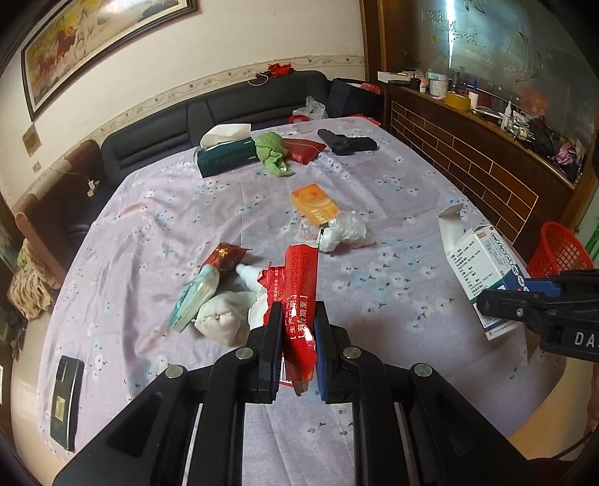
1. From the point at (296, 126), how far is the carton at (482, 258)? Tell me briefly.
Around 27.1 inches.
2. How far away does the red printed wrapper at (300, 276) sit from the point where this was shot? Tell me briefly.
Estimated at 4.5 inches.
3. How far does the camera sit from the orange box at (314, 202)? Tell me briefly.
I'd say 13.6 inches.
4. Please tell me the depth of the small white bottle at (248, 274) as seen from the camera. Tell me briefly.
Close to 10.4 inches.
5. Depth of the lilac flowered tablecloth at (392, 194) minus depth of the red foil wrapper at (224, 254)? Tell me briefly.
About 3.9 inches further away.
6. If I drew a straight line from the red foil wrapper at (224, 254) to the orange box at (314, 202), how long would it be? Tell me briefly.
I get 6.1 inches.
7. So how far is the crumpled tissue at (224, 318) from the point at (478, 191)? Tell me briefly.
About 35.1 inches.
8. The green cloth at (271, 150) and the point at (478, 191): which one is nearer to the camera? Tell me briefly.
The green cloth at (271, 150).
